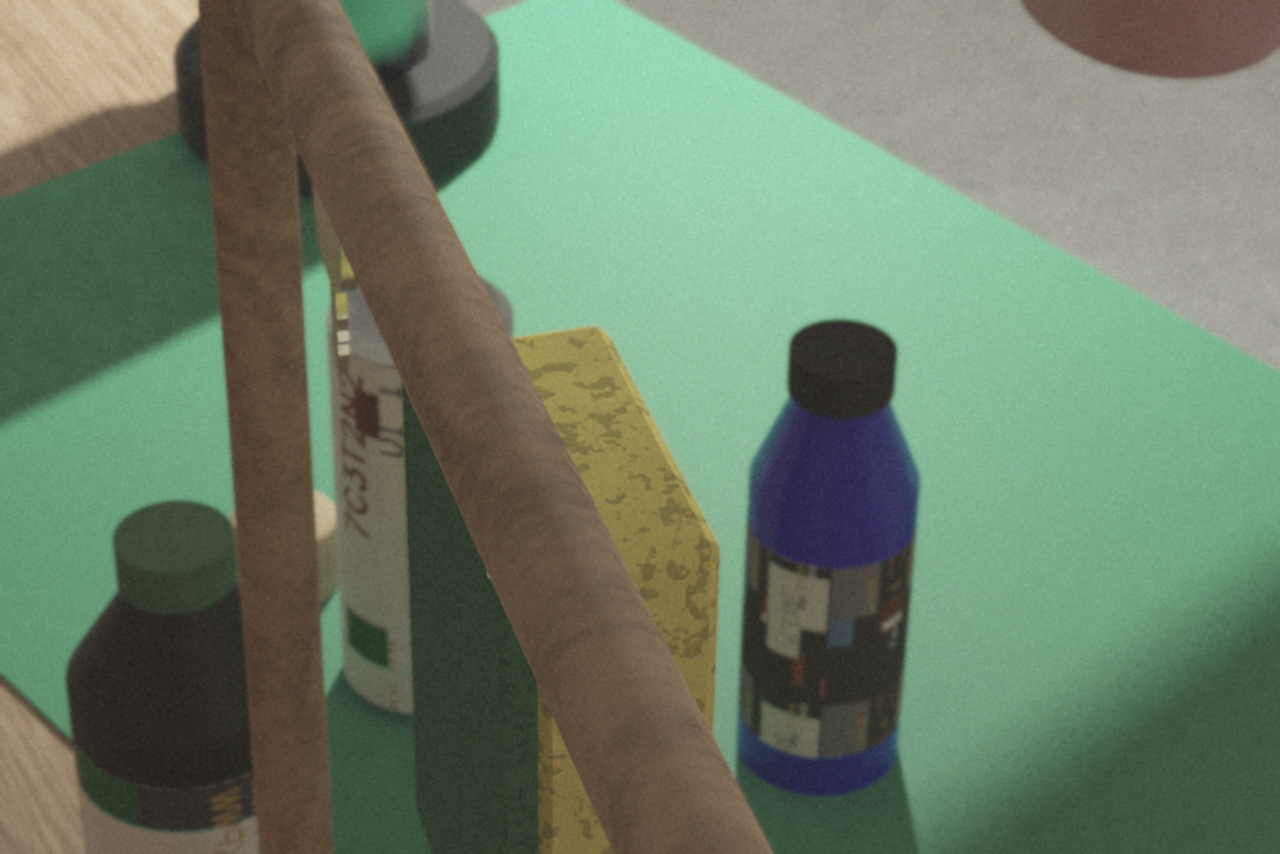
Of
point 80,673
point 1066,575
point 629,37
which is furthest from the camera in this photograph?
point 629,37

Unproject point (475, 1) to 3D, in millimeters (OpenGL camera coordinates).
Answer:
(-150, 389, -2790)

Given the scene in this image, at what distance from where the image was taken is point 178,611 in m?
0.756

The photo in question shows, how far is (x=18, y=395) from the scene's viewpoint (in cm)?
105.6

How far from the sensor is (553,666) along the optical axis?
37.8 centimetres

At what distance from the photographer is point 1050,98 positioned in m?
2.661

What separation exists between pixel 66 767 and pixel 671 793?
0.579m

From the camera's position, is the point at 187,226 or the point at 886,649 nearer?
the point at 886,649

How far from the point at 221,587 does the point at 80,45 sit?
561 mm

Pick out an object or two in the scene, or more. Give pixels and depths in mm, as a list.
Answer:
- bottle (166, 694): 760 mm

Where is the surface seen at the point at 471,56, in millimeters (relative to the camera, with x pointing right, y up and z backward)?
(-66, 144, -1189)

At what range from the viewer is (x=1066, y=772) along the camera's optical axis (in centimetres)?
90.6

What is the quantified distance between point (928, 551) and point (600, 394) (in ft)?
1.749

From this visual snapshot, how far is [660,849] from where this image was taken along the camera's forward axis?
34.8cm

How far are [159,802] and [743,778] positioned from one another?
20.0 cm

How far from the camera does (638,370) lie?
1076 millimetres

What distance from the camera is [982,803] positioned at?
89.4 centimetres

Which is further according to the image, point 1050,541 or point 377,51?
point 377,51
